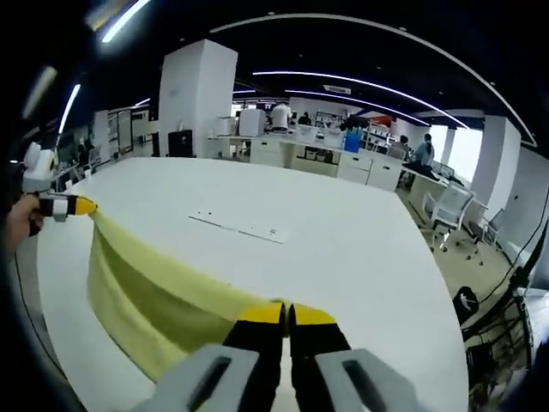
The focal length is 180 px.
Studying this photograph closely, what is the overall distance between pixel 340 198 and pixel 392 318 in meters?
0.512

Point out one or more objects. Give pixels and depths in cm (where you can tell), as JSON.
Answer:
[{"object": "garment", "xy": [154, 300]}, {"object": "office chair", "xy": [448, 209]}, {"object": "bench", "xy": [360, 257], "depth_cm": 39.3}, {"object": "template", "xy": [240, 227], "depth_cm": 45.7}]

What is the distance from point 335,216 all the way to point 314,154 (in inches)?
174.30

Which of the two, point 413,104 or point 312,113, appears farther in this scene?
point 312,113

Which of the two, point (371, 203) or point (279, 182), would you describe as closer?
point (371, 203)

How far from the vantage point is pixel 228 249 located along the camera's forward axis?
381 millimetres

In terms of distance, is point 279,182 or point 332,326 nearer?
point 332,326

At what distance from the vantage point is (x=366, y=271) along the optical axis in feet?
1.165

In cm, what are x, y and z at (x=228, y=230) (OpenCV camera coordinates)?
(-14.0, 2.8, 44.2)

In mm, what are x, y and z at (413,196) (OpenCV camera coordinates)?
(2404, -420, 2730)

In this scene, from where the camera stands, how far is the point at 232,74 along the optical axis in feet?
8.116

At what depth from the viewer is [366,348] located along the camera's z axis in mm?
204

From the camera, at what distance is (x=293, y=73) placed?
367.8 centimetres

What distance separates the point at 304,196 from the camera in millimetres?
662

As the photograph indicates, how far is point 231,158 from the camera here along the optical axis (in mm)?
2786

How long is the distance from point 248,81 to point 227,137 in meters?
3.993

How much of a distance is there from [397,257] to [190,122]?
9.605 ft

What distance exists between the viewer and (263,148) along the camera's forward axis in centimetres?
219.6
